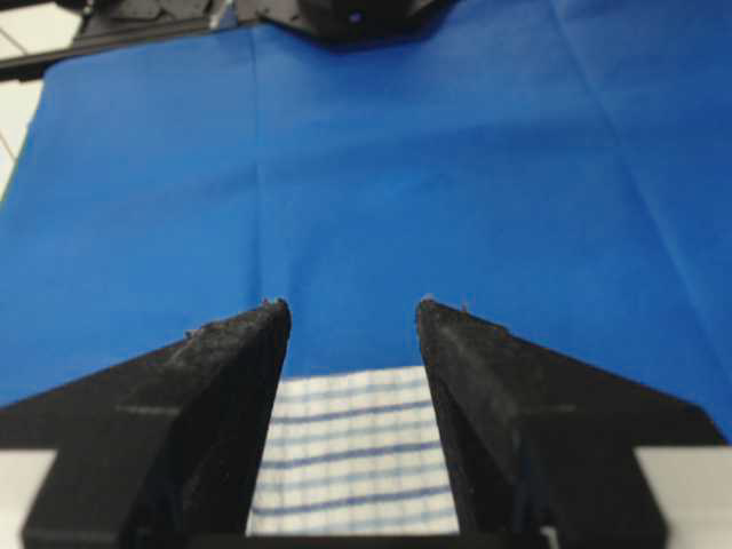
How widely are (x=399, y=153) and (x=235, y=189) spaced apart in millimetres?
134

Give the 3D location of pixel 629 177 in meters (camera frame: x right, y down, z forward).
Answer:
(0.195, -0.078, 0.541)

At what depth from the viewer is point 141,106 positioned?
684mm

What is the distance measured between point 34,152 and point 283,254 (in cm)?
28.1

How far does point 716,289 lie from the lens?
466 mm

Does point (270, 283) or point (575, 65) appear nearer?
point (270, 283)

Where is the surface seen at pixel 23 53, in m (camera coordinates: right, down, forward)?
(-0.363, -0.250, 0.797)

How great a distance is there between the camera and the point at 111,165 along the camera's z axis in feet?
2.070

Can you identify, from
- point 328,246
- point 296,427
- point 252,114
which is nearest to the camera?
point 296,427

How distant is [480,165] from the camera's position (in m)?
0.570

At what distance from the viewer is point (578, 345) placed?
452 millimetres

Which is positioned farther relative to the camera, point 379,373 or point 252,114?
point 252,114

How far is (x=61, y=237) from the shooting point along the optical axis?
578 millimetres

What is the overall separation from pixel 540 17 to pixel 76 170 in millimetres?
443

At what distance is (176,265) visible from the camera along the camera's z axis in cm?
54.0

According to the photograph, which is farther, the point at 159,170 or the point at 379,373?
the point at 159,170

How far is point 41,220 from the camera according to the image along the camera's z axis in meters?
0.595

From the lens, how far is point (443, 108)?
2.050 ft

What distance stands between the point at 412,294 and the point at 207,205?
0.189 m

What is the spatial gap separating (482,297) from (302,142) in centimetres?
22.4

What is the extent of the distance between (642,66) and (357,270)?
1.039 feet

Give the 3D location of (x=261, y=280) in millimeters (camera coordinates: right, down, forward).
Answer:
(-70, -3, 520)

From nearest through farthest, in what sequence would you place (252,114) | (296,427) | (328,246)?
(296,427), (328,246), (252,114)
